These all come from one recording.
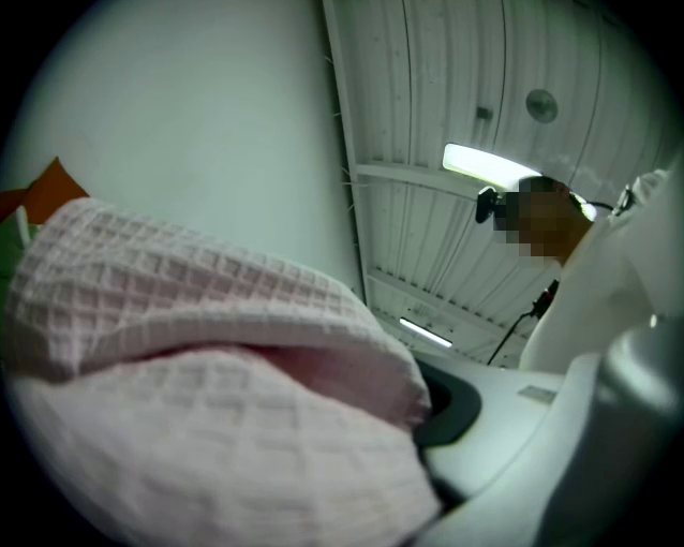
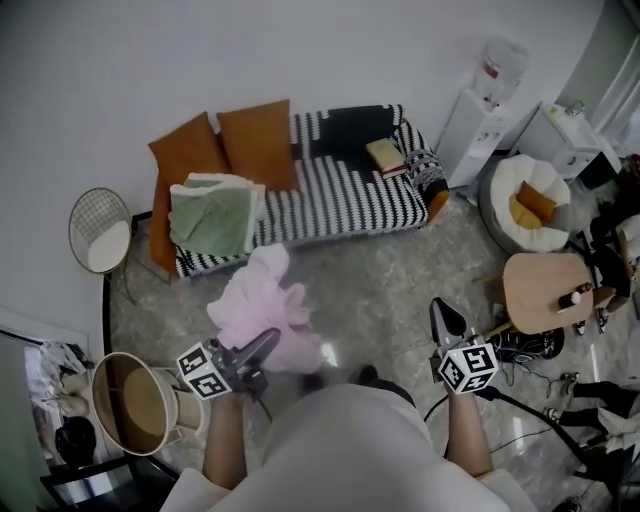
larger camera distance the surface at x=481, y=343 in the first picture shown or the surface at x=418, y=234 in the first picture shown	the surface at x=481, y=343 in the first picture shown
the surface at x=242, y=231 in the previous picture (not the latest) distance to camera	1.23 m
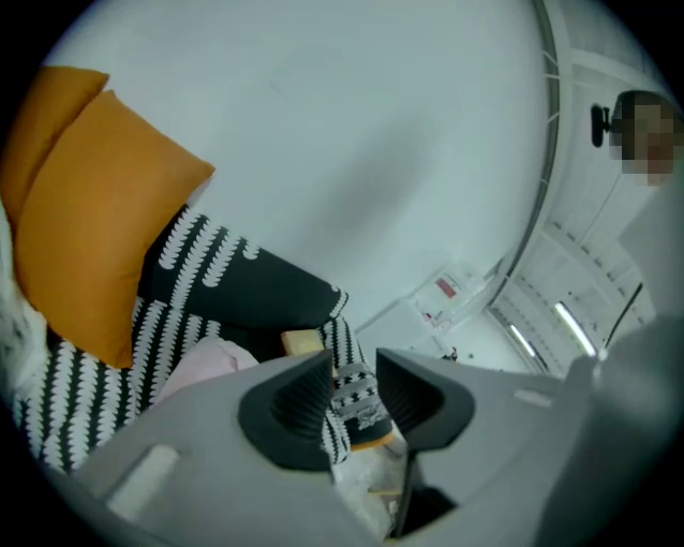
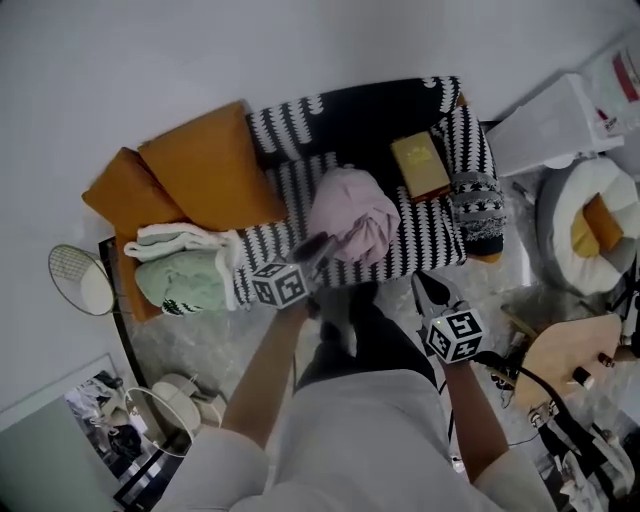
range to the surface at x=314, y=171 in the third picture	0.46 m
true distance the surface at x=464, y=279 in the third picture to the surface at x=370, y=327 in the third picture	0.76 m
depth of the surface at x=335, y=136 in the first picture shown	1.51 m
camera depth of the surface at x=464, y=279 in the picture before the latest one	0.96 m
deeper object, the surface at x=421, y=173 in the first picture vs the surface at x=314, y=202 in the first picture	the surface at x=314, y=202 in the first picture
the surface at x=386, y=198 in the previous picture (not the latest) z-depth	0.61 m
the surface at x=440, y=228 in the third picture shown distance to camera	0.84 m
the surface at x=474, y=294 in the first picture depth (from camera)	2.12 m
